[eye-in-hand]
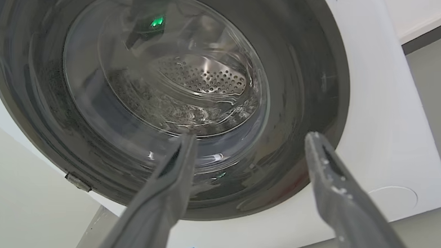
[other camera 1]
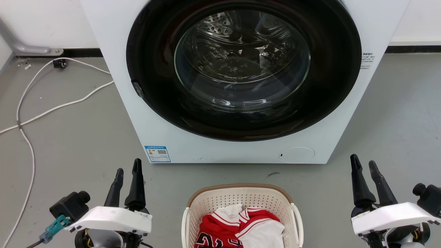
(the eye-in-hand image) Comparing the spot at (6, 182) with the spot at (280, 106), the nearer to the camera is the spot at (280, 106).
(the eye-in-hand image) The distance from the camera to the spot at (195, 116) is 484 millimeters.
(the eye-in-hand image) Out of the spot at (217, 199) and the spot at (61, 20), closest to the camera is the spot at (61, 20).
